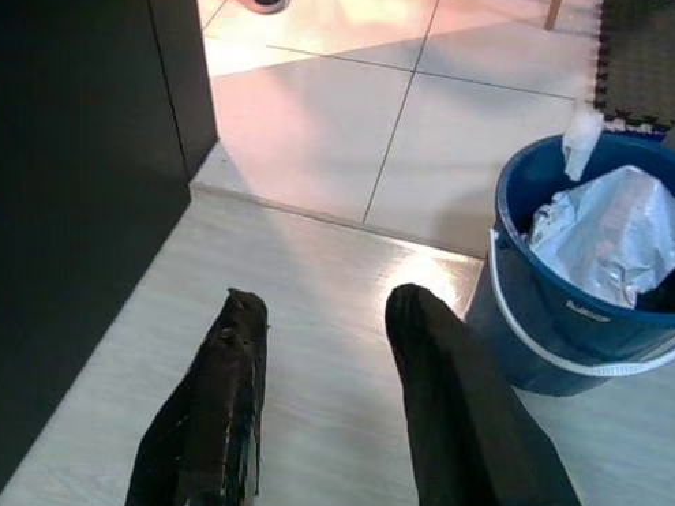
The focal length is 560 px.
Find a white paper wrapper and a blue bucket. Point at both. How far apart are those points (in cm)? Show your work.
White paper wrapper: pixel (615, 233), depth ≈ 71.8 cm
Blue bucket: pixel (561, 340), depth ≈ 66.3 cm
Offset across the image ≈ 16.4 cm
Depth offset = 71.8 − 66.3 = 5.5 cm
Total distance = √(offset across the image² + depth offset²) = √(16.4² + 5.5²) = 17.3 cm
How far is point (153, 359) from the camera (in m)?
0.875
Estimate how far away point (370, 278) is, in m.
0.942
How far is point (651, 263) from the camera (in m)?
0.705
